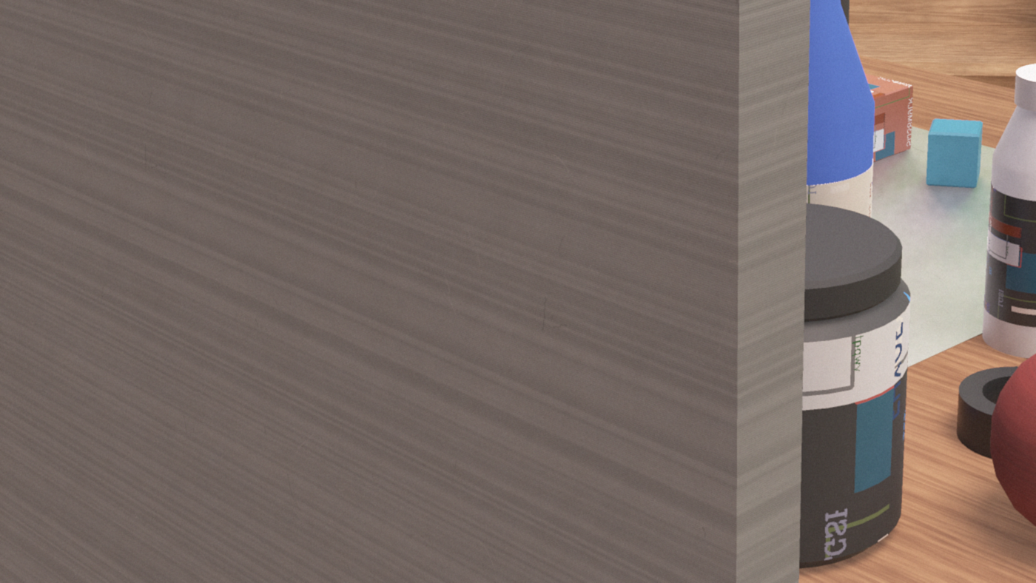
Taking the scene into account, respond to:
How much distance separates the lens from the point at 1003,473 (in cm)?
69.8

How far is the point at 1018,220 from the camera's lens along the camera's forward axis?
2.742 feet

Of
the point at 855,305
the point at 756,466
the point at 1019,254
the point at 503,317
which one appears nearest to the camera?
the point at 756,466

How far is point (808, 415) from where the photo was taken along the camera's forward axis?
26.44 inches

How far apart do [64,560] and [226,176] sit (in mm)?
204

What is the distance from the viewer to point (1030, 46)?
2.584 meters

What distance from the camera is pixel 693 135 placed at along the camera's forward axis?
0.374 m

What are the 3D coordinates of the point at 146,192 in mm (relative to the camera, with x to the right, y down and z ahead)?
(-102, -27, 539)

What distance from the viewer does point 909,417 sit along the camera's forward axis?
80.9cm

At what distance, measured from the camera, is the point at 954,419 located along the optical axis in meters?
0.806

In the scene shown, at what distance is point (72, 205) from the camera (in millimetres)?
575

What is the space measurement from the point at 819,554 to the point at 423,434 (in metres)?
0.263

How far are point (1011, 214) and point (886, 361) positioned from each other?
0.619ft

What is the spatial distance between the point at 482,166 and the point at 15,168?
224mm

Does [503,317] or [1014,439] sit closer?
[503,317]

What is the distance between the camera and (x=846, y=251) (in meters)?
0.682

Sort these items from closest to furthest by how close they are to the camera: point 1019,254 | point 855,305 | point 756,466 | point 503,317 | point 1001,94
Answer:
1. point 756,466
2. point 503,317
3. point 855,305
4. point 1019,254
5. point 1001,94

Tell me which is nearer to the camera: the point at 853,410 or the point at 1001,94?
the point at 853,410

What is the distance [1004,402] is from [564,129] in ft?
1.140

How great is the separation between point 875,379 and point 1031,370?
0.062 meters

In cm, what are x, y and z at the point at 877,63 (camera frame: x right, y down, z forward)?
(23.6, -15.0, 128.7)

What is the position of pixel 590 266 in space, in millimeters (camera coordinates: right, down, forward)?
(15, -5, 408)

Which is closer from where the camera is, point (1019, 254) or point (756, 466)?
point (756, 466)
